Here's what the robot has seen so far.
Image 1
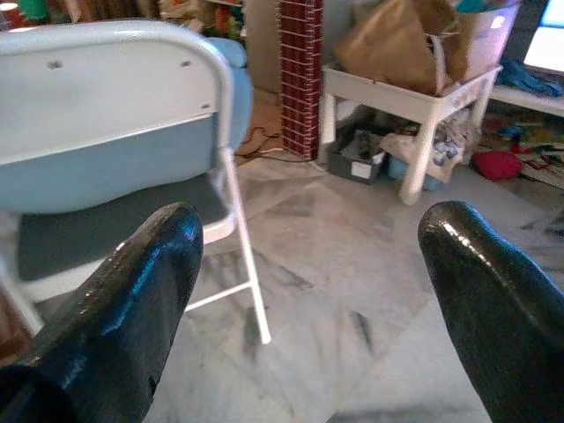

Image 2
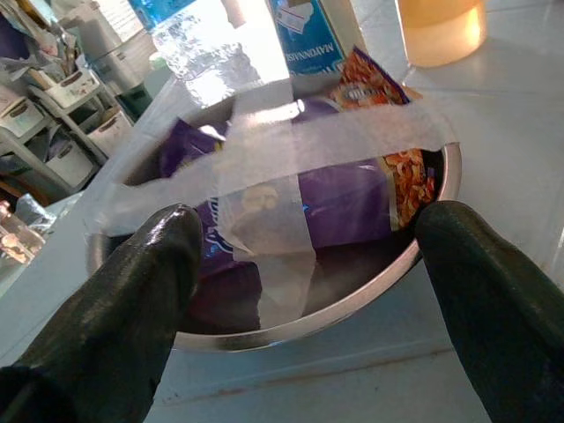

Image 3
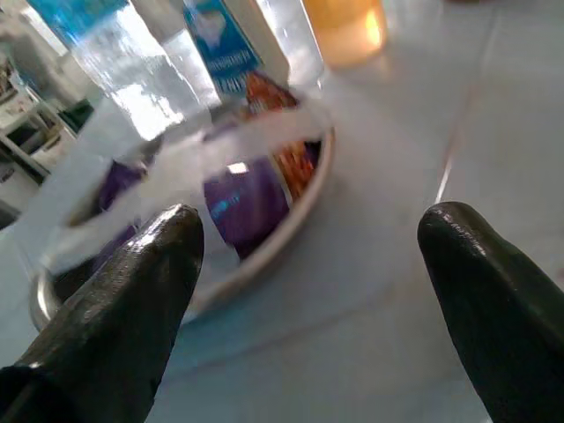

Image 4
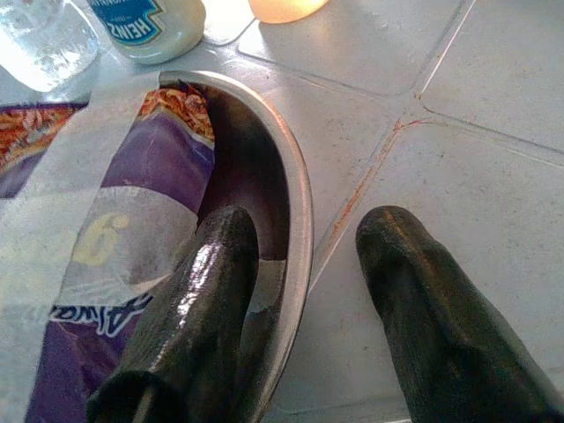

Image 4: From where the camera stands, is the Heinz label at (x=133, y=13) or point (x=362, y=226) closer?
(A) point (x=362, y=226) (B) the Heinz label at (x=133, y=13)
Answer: A
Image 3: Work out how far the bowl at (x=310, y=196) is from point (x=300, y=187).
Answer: 1.1 cm
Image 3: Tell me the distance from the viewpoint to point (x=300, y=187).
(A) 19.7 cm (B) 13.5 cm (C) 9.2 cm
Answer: B
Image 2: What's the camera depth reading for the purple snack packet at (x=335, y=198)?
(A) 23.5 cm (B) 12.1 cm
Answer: B
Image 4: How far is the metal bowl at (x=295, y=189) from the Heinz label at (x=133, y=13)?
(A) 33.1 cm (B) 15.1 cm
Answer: B
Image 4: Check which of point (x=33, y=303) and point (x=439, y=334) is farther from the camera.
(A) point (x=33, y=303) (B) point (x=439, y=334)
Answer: A
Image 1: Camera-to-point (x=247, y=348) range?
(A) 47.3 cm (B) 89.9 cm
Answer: B
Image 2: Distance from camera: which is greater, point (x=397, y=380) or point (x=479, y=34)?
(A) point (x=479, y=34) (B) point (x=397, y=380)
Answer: A
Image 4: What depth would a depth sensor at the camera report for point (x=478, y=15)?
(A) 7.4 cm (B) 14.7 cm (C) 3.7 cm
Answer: B
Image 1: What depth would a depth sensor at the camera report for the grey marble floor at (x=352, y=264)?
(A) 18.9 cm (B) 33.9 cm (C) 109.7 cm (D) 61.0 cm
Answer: C
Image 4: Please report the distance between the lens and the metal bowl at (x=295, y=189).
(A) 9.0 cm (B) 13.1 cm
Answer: A
